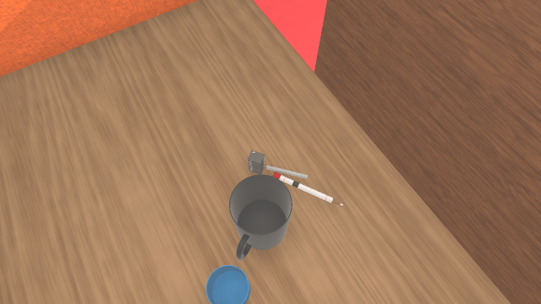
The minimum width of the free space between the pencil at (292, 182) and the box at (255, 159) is 2.2 centimetres.
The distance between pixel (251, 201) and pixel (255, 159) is 7.7 centimetres.
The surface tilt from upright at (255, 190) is 1 deg.
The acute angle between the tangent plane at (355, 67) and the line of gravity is 0 deg.
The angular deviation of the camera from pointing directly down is 27 deg.
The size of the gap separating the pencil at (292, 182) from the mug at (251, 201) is 4.3 centimetres.
